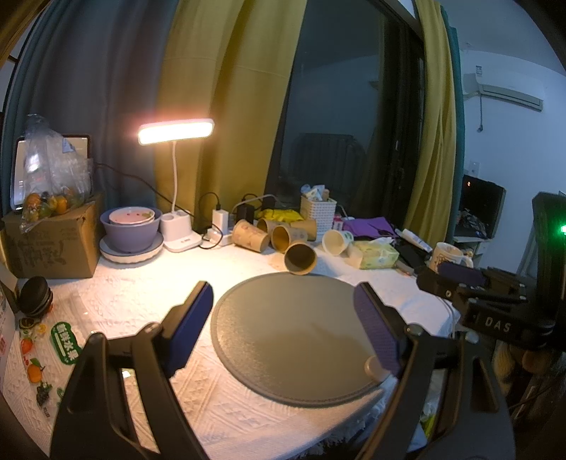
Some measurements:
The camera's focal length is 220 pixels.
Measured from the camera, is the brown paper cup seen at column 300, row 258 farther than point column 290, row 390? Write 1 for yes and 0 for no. 1
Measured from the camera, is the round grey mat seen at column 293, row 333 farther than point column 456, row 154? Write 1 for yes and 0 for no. 0
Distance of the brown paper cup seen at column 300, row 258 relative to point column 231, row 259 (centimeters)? roughly 16.3 centimeters
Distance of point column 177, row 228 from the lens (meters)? Around 0.518 meters.
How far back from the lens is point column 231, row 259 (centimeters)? It's roughly 50.5 centimeters from the lens.
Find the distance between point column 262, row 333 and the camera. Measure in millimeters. About 299 millimeters from the camera.
